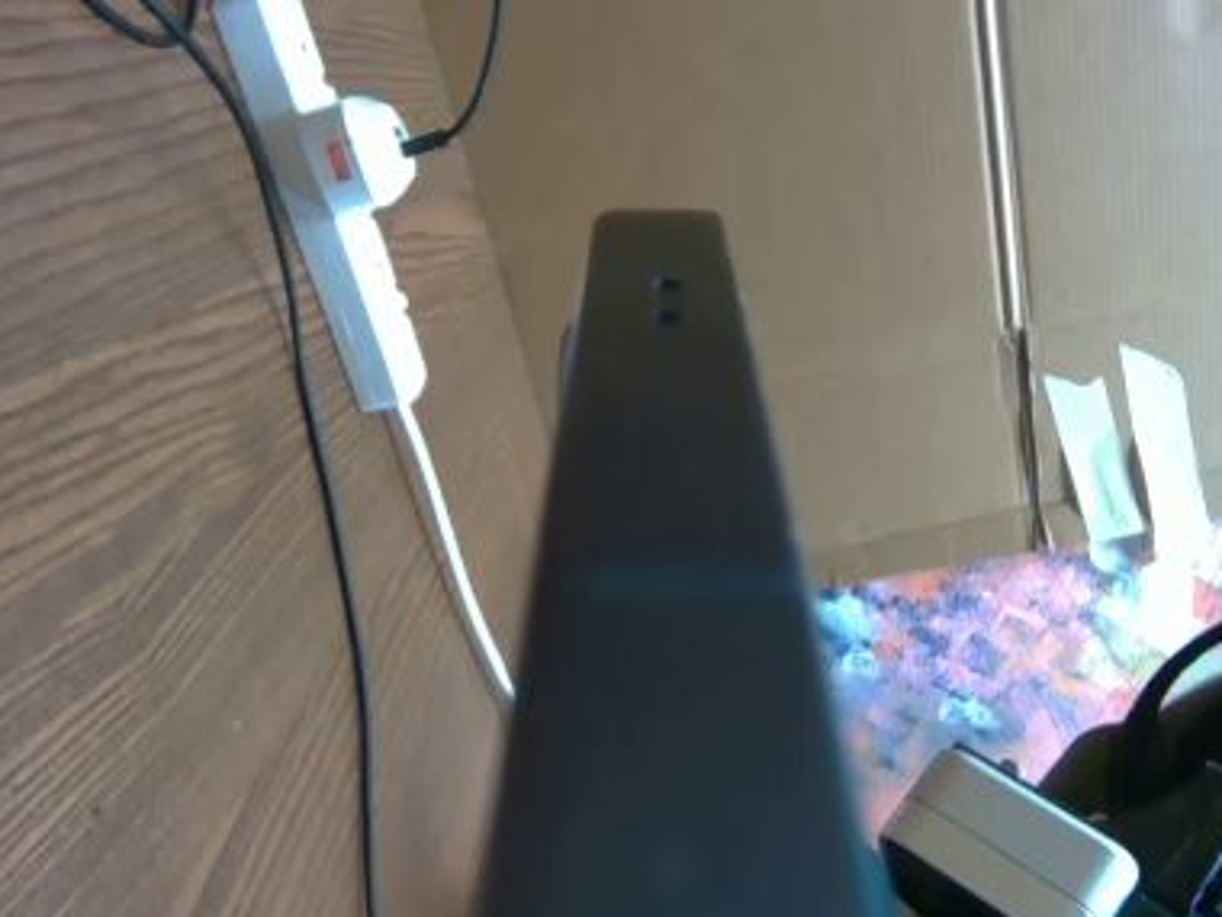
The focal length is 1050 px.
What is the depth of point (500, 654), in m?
0.723
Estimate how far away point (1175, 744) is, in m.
0.275
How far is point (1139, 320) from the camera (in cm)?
91.8
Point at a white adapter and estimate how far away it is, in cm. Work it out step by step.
Pixel: (332, 133)
Endpoints: (286, 214), (413, 167)
Size in the image = sqrt((413 - 286)**2 + (214 - 167)**2) = 135 px
Physical size ~ 6.6 cm
Distance = focal length * physical size / size in the image = 1050 * 6.6 / 135 = 51.3 cm
